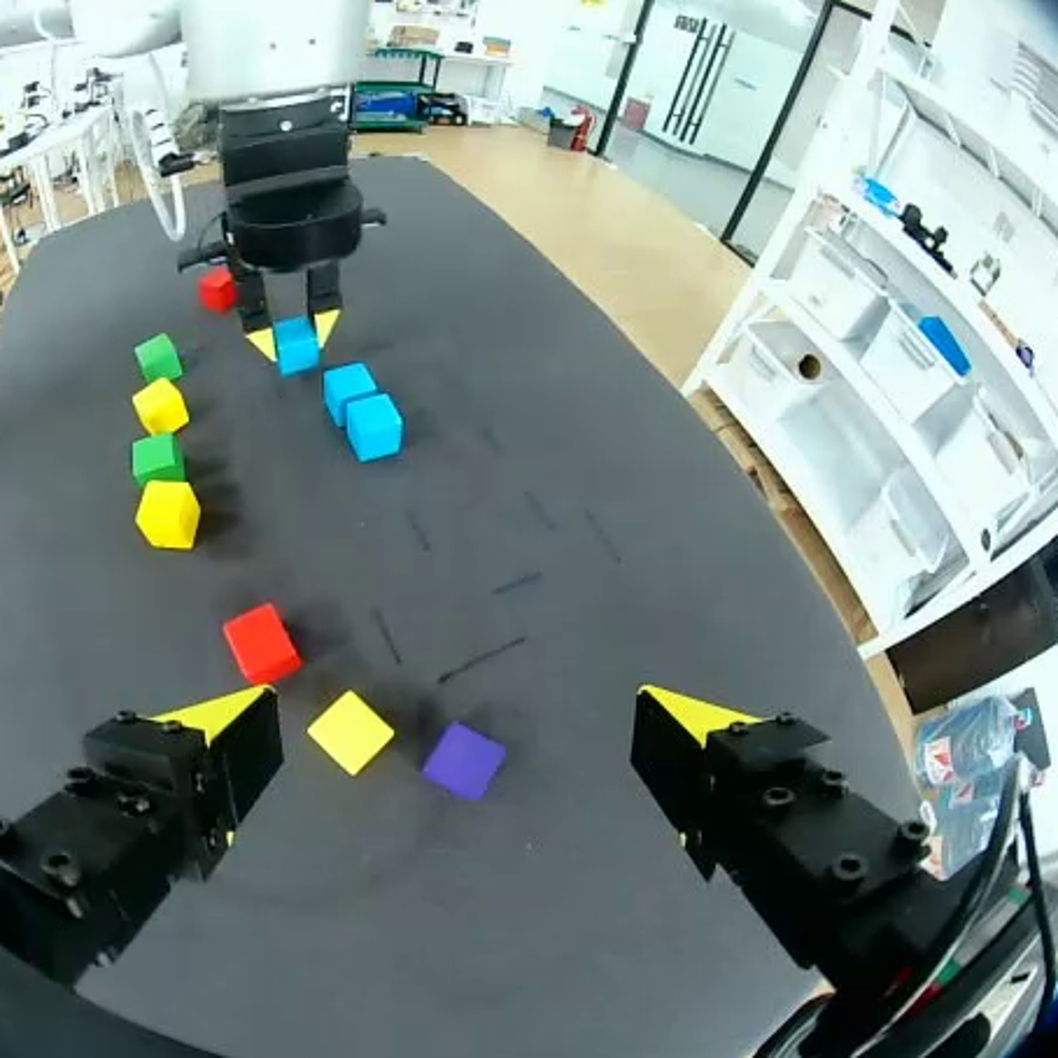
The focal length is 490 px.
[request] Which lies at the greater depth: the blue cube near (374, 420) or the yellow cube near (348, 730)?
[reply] The blue cube
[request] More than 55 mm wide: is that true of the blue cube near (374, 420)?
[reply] No
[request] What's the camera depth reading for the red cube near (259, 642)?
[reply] Around 226 mm
